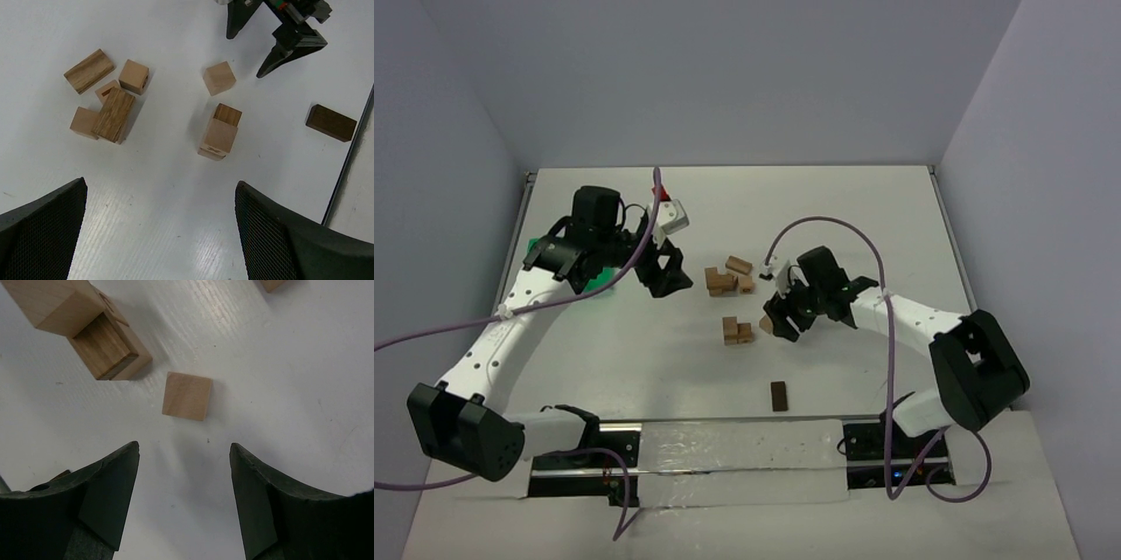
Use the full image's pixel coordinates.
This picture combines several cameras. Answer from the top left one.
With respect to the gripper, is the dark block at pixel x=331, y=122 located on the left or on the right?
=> Right
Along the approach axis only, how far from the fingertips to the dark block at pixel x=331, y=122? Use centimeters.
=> 19.6 centimeters
